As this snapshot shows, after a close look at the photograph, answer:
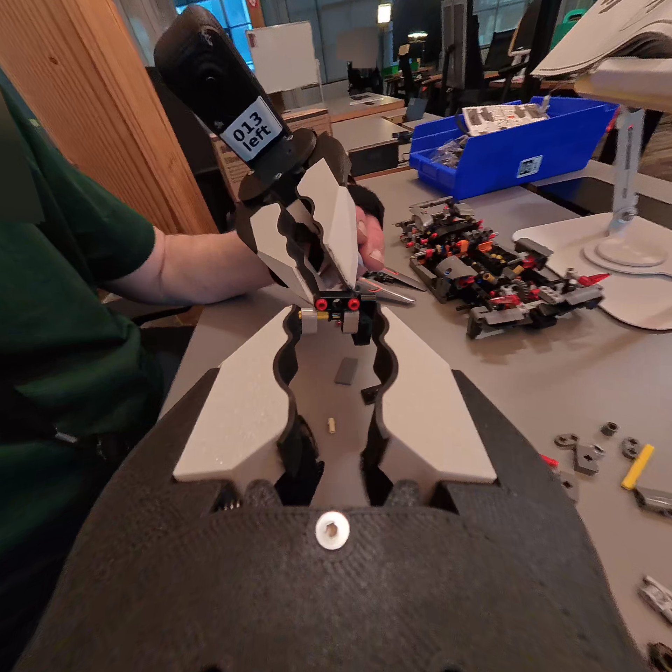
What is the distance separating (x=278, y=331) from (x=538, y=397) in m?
0.23

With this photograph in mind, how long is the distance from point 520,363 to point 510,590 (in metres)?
0.26

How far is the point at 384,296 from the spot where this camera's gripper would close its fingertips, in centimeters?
20.9

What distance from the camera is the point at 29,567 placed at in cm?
20.9

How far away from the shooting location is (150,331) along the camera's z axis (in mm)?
481

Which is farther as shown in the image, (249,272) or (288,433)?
(249,272)

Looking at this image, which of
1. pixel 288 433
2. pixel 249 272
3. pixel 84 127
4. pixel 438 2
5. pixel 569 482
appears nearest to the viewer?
pixel 288 433

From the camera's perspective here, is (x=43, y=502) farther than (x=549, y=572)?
Yes

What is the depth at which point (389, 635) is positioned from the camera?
3.9cm

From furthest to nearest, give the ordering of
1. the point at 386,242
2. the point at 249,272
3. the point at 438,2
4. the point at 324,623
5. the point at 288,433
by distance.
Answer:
the point at 438,2, the point at 386,242, the point at 249,272, the point at 288,433, the point at 324,623

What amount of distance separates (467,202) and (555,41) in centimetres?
300.3

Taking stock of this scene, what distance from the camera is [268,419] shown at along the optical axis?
7.5 cm

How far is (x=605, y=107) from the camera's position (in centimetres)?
47.2

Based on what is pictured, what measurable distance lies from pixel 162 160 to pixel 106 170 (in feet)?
0.36

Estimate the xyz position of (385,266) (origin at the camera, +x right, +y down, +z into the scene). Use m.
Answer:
(0.070, -0.097, 0.393)

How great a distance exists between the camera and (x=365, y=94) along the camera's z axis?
2.30 meters

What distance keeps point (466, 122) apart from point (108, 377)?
2.556 ft

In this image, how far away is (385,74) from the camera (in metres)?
4.89

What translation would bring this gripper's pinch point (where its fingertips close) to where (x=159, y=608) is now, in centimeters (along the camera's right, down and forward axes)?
(-2.6, 5.4, -11.2)

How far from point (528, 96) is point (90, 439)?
4.169ft

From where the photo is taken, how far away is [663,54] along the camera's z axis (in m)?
0.24

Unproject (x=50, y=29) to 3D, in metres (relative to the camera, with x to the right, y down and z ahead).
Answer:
(-0.465, -0.500, 0.460)

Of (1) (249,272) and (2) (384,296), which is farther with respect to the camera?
(1) (249,272)

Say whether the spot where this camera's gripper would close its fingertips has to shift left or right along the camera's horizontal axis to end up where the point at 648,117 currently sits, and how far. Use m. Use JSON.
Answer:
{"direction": "right", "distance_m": 1.833}

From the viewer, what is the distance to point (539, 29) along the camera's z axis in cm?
76.7

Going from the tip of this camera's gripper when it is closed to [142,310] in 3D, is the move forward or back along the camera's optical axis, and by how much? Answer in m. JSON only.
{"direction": "forward", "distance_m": 0.389}

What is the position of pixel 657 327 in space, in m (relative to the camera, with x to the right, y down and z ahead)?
(0.291, -0.007, 0.255)
